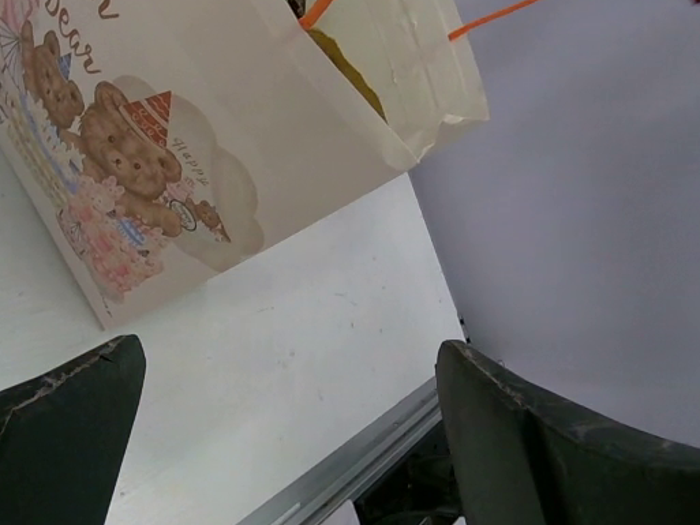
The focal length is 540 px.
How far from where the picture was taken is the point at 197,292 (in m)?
0.45

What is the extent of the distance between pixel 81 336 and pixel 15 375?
0.166 ft

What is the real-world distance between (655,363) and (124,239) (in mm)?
668

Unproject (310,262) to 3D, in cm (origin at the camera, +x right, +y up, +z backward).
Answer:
(-4.3, 0.0, -56.8)

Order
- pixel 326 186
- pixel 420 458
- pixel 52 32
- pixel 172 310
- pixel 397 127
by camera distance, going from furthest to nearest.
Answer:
pixel 420 458 > pixel 172 310 > pixel 397 127 > pixel 52 32 > pixel 326 186

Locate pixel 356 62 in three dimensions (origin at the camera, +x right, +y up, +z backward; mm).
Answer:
(4, 129, -353)

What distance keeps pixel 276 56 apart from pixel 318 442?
395mm

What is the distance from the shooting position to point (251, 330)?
18.98 inches

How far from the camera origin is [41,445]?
90 millimetres

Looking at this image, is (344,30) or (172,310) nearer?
(344,30)

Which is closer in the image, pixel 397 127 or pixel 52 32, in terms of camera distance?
pixel 52 32

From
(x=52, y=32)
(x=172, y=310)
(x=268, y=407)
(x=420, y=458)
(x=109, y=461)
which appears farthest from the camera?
(x=420, y=458)

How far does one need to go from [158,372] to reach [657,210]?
59.7 cm

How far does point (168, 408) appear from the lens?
0.40 meters

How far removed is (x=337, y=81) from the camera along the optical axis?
199 mm

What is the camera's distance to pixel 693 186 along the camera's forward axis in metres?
0.64

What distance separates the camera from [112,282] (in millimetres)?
337

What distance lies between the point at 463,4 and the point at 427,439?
0.57 meters

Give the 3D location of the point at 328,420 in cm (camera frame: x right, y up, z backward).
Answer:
(-2.2, -15.7, -52.4)

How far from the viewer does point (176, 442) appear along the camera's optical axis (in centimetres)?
39.6

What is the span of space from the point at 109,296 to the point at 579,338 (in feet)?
2.05

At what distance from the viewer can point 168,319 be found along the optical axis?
420mm
